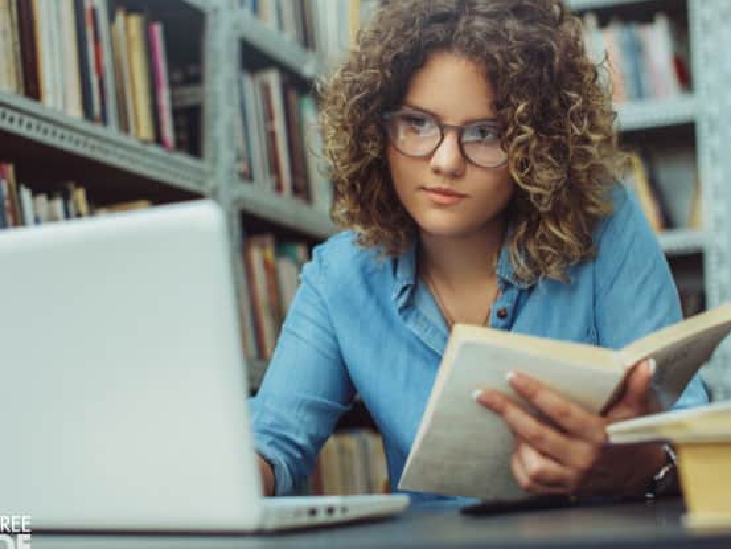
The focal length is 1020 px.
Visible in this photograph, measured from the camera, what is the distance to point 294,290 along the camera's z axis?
2375 mm

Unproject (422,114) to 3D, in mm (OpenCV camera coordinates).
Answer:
(69, -193, 1225)

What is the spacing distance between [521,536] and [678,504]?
329 millimetres

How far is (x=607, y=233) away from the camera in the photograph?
129cm

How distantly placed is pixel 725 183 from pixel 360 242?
1.64m

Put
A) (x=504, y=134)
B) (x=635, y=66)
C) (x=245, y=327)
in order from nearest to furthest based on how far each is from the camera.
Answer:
(x=504, y=134) → (x=245, y=327) → (x=635, y=66)

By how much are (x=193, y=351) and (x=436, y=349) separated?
722mm

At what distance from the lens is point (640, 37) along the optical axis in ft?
9.32

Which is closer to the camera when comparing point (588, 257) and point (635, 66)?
point (588, 257)

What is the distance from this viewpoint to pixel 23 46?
157cm

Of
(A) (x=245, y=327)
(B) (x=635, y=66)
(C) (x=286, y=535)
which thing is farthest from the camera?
(B) (x=635, y=66)

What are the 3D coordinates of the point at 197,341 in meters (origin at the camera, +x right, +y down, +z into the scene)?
(-0.10, 0.04, 0.61)

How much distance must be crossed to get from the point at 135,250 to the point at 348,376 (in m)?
0.78

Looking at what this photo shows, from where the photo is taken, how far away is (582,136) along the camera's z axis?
1.30 m

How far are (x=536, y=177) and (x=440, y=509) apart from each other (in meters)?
0.50

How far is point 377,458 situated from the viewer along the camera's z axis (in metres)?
2.50

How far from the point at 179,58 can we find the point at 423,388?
126 cm

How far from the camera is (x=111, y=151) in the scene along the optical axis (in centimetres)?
176

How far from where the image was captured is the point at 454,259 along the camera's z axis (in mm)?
1363

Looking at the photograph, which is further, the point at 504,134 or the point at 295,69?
the point at 295,69

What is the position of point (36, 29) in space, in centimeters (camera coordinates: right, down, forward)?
(-52, -38, 159)

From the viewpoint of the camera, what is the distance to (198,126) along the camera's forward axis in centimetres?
213

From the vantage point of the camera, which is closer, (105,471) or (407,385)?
(105,471)
